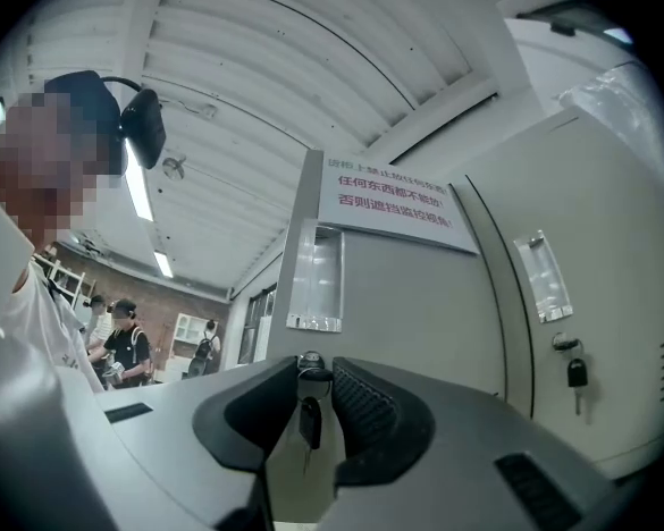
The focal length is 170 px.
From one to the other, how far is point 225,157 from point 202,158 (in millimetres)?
224

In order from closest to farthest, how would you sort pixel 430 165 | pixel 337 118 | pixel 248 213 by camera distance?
pixel 430 165 < pixel 337 118 < pixel 248 213

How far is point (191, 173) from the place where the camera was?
1.218 meters

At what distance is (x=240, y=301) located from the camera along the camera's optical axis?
3547 millimetres

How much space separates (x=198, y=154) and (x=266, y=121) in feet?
2.269

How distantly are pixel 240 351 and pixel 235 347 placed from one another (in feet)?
0.415

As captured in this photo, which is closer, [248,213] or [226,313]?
[248,213]

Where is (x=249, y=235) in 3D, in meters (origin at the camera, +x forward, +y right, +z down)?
(2.141, -1.107, -0.415)

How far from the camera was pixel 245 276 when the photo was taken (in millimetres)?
3223

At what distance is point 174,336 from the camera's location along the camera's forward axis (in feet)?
9.487

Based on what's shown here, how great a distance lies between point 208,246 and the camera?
7.719 ft

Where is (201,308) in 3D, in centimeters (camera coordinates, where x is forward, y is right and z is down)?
(354.1, -326.4, 105.1)

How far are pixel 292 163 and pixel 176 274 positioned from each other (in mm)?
4234

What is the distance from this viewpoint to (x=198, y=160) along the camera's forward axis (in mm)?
1125

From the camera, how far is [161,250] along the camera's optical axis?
2.387 m

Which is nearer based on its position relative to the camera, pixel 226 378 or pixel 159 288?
pixel 226 378

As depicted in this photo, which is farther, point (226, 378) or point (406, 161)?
point (406, 161)

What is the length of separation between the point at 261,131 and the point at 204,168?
2.210 feet

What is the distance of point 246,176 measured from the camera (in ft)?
4.442

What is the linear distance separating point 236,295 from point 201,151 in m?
3.392

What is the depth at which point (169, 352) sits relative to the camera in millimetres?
2687

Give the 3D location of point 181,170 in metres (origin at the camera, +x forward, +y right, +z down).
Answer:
(0.857, -1.029, -0.682)

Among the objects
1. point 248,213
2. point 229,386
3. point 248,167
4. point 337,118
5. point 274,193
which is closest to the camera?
point 229,386
